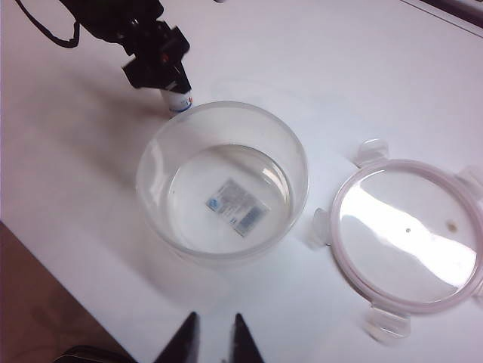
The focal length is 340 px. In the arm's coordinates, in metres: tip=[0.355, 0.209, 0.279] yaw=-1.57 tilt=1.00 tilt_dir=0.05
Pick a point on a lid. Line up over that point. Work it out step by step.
Lid: pixel (411, 235)
Where the gripper would land: (256, 336)
Gap right in the picture ≈ 0.154 m
Gap up in the picture ≈ 0.095 m
Picture right, in the arm's axes = (cos(yaw), sin(yaw)) = (cos(-1.57), sin(-1.57)) = (0.001, -1.000)
Picture up, in the arm's axes = (-sin(yaw), cos(yaw)) = (1.000, 0.001)
Move = gap right × picture right + gap up × picture up = 0.154 × (0.001, -1.000) + 0.095 × (1.000, 0.001) = (0.095, -0.154) m
New position = tip + move = (0.355, 0.209) + (0.095, -0.154) = (0.450, 0.055) m
Distance to move = √(0.095² + (-0.154)²) = 0.181 m
Lined up before moving (within 0.02 m)? 0.181 ≥ 0.02, so no
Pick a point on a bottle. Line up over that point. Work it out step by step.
Bottle: pixel (179, 100)
Where the gripper would land: (256, 336)
Gap right in the picture ≈ -0.086 m
Gap up in the picture ≈ 0.239 m
Picture right, in the arm's axes = (cos(yaw), sin(yaw)) = (cos(-1.57), sin(-1.57)) = (0.001, -1.000)
Picture up, in the arm's axes = (-sin(yaw), cos(yaw)) = (1.000, 0.001)
Move = gap right × picture right + gap up × picture up = -0.086 × (0.001, -1.000) + 0.239 × (1.000, 0.001) = (0.239, 0.086) m
New position = tip + move = (0.355, 0.209) + (0.239, 0.086) = (0.594, 0.295) m
Distance to move = √(0.239² + 0.086²) = 0.254 m
Lined up before moving (within 0.02 m)? 0.254 ≥ 0.02, so no
